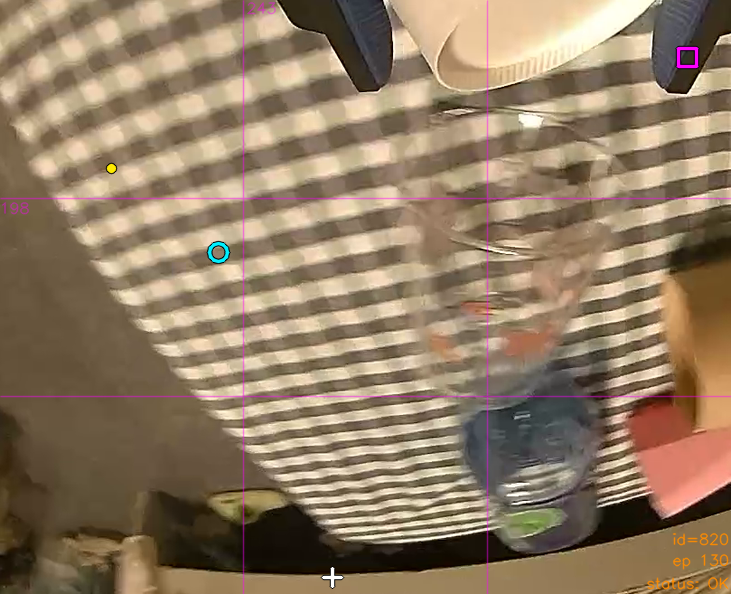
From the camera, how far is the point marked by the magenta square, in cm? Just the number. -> 8.1
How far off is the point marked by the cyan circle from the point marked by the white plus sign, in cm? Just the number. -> 124.5
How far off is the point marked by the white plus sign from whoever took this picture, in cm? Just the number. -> 126.0
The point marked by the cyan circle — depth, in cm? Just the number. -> 23.6
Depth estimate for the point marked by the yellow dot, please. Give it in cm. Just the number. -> 21.1
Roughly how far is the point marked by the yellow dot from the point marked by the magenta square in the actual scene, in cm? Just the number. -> 21.0
